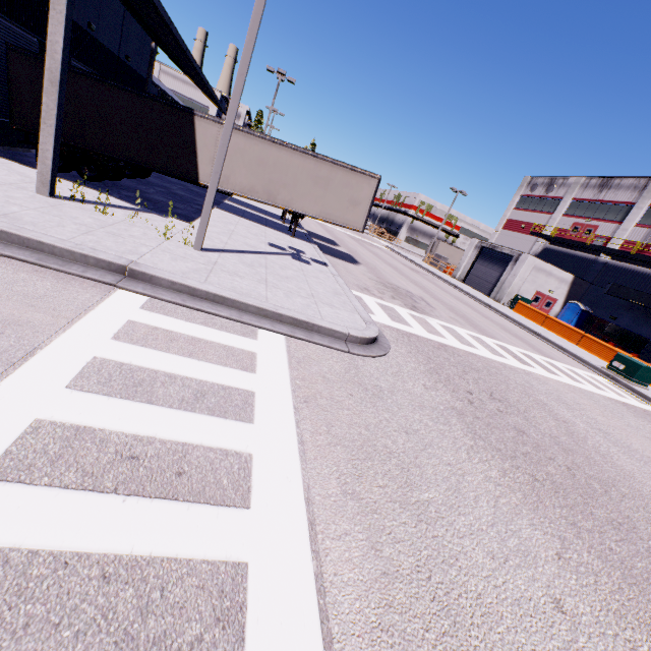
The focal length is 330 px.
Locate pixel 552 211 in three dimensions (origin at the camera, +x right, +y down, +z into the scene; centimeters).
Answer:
(2637, -1327, 3775)

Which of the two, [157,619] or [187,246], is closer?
[157,619]

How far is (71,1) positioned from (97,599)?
31.3 ft

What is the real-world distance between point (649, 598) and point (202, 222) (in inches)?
377

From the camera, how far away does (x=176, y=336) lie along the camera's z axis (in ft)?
15.6

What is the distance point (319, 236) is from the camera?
2509 centimetres

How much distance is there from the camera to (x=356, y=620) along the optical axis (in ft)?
7.62

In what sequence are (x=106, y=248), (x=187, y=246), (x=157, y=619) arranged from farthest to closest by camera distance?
(x=187, y=246) > (x=106, y=248) > (x=157, y=619)

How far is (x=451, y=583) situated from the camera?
2877mm

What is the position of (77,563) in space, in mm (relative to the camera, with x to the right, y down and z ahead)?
(-1534, 1471, 2016)

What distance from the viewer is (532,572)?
132 inches

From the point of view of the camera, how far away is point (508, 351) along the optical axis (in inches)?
518

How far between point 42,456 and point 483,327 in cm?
1714

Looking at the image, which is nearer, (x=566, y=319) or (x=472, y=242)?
(x=566, y=319)

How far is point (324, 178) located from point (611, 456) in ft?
47.5

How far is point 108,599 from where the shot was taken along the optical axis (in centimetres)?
192

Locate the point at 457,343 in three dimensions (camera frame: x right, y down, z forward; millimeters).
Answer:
(4471, 604, 11047)

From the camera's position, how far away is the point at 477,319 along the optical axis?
17703mm

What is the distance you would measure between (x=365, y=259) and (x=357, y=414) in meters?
19.2

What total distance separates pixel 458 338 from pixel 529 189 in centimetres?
4093

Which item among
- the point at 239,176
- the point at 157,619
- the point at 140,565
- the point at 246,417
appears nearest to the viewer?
the point at 157,619

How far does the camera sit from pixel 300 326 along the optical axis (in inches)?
261
